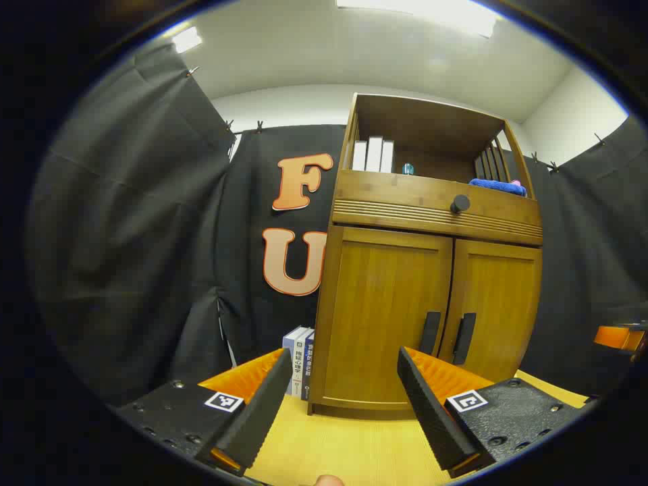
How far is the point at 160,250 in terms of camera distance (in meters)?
0.643

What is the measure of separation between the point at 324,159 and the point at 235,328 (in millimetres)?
1042

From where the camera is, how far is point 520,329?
326 mm

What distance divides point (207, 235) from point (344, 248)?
29.09 inches

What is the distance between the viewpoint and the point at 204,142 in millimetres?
820

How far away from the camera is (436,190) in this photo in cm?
44.0

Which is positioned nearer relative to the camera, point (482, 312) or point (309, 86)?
point (482, 312)

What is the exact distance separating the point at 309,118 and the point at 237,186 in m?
0.619

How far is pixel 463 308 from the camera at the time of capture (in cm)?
38.0

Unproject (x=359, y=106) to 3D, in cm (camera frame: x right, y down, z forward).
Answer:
(11.7, -59.2, 66.1)

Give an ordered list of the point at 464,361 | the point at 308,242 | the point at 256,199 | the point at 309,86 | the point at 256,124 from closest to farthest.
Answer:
the point at 464,361
the point at 308,242
the point at 256,199
the point at 256,124
the point at 309,86

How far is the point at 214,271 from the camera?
0.926 m

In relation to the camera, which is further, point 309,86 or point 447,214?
point 309,86

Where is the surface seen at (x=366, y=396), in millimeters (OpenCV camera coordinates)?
(91, 423, 392)

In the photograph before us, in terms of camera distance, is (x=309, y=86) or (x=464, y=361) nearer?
(x=464, y=361)

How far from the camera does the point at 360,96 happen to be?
0.614 metres

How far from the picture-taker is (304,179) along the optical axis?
3.165 feet

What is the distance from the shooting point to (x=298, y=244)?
0.923 meters

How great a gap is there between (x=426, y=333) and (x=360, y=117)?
0.864 metres

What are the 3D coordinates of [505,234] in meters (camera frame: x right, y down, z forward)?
(0.426, -0.026, 0.377)

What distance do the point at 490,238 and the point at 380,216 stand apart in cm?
27.1

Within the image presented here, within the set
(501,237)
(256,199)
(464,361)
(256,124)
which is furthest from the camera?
(256,124)

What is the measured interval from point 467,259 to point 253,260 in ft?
2.851
